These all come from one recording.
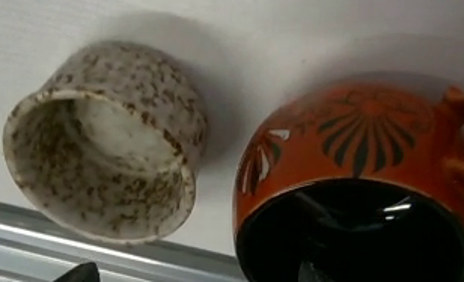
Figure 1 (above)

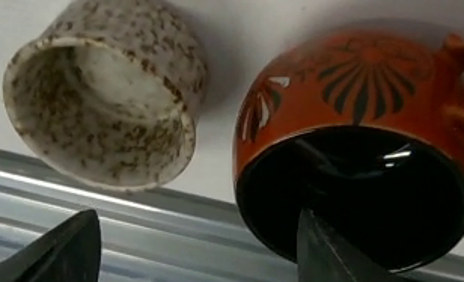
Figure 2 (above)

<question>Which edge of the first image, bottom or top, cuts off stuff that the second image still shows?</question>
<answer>bottom</answer>
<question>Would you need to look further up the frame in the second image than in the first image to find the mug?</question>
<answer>yes</answer>
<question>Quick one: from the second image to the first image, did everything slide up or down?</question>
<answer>down</answer>
